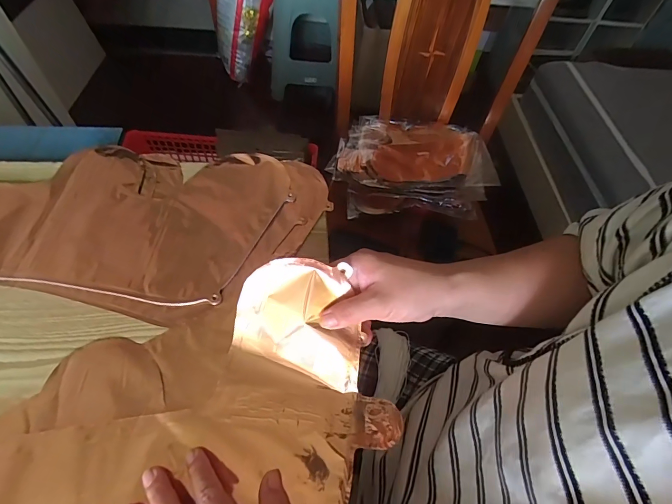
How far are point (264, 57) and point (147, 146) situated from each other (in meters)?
1.215

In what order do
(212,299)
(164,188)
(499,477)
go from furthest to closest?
(164,188)
(212,299)
(499,477)

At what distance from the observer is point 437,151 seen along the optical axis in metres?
0.888

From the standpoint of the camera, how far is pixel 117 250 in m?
0.385

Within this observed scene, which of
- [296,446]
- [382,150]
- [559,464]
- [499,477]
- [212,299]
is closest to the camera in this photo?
[559,464]

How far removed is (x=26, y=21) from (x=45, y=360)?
2.162 metres

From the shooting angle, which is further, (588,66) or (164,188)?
(588,66)

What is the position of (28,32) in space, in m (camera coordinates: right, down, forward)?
(-1.462, -1.046, 1.701)

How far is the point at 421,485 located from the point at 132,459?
0.257m

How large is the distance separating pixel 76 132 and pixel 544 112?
1.660 metres

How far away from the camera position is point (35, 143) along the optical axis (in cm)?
49.7

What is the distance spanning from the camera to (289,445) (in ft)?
0.977

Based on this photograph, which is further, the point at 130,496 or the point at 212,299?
the point at 212,299

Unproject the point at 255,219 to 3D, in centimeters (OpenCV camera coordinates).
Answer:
(-9.5, -3.9, 42.3)

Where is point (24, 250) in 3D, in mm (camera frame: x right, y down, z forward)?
(-329, -1, 378)

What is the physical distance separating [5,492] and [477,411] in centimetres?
38.3

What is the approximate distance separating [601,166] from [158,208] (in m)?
1.836

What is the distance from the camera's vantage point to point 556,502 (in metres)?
0.208

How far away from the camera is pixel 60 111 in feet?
3.843

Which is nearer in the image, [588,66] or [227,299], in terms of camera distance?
[227,299]

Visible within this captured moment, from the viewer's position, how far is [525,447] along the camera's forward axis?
0.800 ft

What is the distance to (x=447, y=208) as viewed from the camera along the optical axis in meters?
0.774

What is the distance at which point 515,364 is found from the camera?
322mm
